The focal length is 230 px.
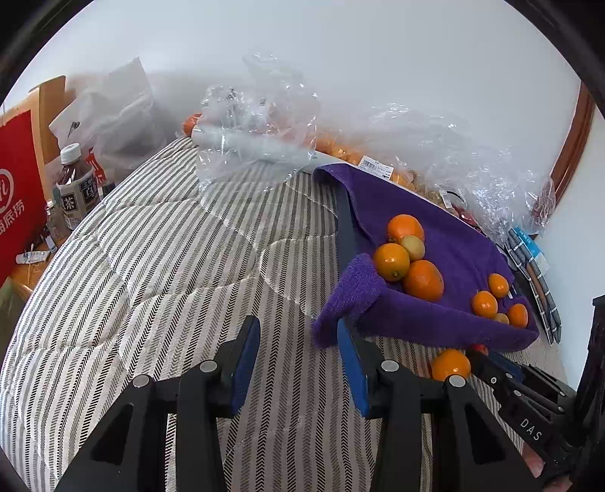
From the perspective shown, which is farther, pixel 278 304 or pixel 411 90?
pixel 411 90

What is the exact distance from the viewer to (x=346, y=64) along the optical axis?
30.3cm

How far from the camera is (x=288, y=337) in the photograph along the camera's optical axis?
5.54 inches

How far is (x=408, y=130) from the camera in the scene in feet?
1.174

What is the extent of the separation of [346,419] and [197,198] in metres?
0.223

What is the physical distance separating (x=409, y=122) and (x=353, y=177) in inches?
8.91

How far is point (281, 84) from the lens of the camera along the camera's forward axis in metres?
0.191

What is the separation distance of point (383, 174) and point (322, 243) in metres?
0.221

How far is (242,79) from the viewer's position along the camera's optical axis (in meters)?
0.329

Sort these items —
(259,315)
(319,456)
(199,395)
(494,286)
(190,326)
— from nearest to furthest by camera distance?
(199,395) < (319,456) < (190,326) < (259,315) < (494,286)

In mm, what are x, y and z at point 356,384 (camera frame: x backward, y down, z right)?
(-76, 45, 21)

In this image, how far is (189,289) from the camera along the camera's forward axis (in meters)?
0.143

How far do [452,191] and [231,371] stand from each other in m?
0.463

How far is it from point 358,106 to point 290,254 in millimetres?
344

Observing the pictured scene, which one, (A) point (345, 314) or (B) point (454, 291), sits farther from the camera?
(B) point (454, 291)

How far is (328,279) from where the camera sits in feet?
0.611

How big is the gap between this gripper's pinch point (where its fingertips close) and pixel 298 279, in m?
0.051

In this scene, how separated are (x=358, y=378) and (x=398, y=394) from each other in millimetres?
17

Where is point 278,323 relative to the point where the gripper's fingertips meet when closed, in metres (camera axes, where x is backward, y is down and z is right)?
(-0.015, 0.004, -0.013)

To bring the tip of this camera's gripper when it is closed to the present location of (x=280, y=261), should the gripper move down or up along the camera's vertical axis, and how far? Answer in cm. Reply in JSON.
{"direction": "up", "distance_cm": 3.6}

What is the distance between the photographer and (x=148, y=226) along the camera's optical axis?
0.165m

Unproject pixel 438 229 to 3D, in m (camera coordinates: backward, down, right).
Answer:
(-0.309, -0.050, 0.214)

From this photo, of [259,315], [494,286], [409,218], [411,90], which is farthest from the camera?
[411,90]

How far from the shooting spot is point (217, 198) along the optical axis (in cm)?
21.6

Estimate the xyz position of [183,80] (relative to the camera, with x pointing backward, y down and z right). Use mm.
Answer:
(-317, -366, -231)

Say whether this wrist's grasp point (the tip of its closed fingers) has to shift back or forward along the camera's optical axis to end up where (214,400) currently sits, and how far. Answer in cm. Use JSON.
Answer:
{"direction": "back", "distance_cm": 6.6}

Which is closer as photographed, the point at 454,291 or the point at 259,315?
the point at 259,315
